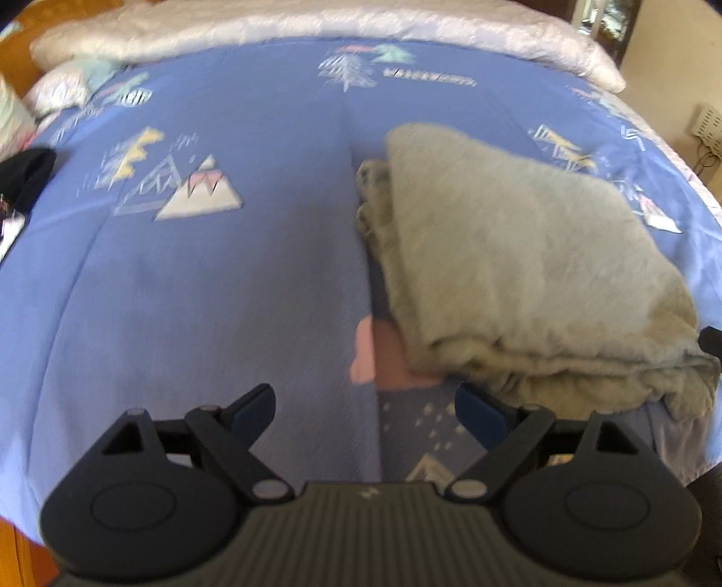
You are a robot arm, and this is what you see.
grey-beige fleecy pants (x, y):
(518, 252)
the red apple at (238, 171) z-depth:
not in the image
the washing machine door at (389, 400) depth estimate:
washing machine door not visible
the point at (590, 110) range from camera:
21 in
